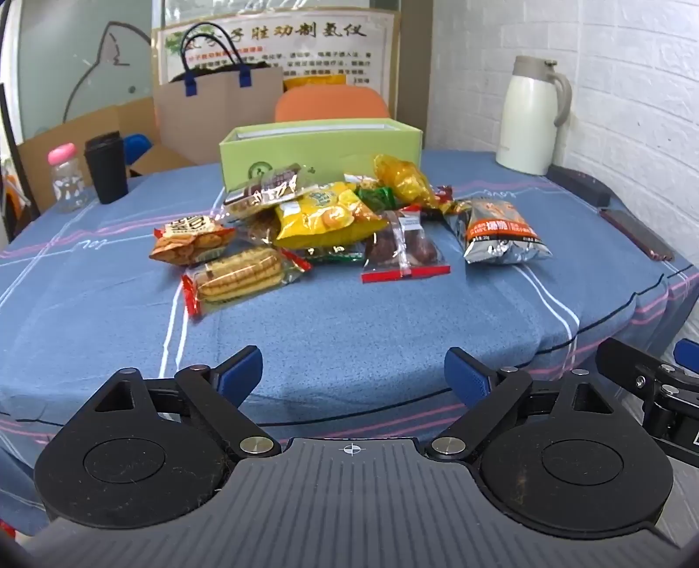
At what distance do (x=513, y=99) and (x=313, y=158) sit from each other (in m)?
0.467

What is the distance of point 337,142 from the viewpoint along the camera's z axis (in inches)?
16.42

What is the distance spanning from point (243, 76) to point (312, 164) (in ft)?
2.310

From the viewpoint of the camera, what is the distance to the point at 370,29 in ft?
3.305

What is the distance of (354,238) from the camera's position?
28.1 centimetres

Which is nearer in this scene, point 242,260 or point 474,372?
point 474,372

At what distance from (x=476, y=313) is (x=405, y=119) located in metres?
1.234

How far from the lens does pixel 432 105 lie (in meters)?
1.198

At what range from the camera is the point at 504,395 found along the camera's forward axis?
0.081 meters

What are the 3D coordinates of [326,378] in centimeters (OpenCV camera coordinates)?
(-1.9, 6.4, 19.6)

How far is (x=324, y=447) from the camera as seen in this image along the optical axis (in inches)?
2.39

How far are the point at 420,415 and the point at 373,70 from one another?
1.299 m

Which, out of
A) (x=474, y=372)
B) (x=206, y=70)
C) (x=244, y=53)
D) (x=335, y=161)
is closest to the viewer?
(x=474, y=372)

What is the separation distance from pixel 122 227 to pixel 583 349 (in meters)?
0.577

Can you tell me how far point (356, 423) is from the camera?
0.196m

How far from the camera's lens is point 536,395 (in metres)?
0.085

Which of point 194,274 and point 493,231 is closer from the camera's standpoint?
point 194,274

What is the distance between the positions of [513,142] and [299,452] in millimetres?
718

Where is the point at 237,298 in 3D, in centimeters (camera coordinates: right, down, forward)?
(-9.9, 1.9, 26.0)

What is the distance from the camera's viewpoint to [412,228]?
302 millimetres

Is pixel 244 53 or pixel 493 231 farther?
pixel 244 53

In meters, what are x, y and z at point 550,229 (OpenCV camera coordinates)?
(0.263, -0.062, 0.383)

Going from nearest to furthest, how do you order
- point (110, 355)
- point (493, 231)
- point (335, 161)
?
point (110, 355)
point (493, 231)
point (335, 161)
